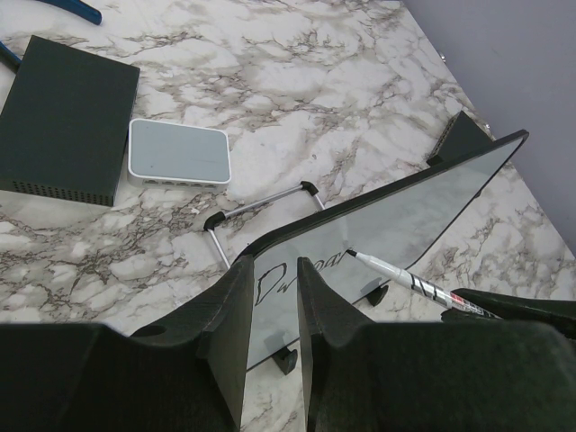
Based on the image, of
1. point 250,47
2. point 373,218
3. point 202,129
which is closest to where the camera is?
point 373,218

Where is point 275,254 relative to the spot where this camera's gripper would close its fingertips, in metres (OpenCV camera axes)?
(0.000, -0.003, 0.016)

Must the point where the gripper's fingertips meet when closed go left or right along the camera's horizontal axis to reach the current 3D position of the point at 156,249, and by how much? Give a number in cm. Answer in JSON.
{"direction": "left", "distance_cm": 12.3}

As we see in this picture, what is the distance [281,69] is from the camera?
514 mm

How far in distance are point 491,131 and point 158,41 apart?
2.208ft

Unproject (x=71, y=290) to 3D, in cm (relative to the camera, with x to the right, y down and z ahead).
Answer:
(-18.6, 5.9, 29.5)

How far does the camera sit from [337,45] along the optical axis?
0.60m

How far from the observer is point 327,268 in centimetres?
23.0

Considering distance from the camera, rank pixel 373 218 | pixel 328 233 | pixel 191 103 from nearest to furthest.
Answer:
pixel 328 233, pixel 373 218, pixel 191 103

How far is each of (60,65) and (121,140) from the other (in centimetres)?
9.6

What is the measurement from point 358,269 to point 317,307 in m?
0.20

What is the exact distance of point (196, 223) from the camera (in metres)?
0.37

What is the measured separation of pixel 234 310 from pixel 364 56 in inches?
24.78

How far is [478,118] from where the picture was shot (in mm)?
719

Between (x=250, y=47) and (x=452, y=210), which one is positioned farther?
(x=250, y=47)

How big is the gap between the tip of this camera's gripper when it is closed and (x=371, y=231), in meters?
0.10

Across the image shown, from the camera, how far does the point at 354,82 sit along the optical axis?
0.58 metres

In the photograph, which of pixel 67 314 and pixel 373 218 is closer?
pixel 373 218

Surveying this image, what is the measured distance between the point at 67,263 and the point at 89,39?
0.26 metres

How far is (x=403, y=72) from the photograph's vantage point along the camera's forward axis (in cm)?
65.8

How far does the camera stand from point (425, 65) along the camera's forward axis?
0.70 m

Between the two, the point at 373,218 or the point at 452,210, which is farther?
the point at 452,210

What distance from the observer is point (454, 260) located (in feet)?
1.71

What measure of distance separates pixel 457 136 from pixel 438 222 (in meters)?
0.34

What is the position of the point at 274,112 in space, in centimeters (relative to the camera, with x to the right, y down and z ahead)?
(-2.3, -14.5, 47.5)

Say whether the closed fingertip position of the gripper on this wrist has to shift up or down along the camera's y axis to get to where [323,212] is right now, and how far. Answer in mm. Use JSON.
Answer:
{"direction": "up", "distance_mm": 23}

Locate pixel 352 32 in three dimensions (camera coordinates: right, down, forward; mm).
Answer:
(111, -340, 634)
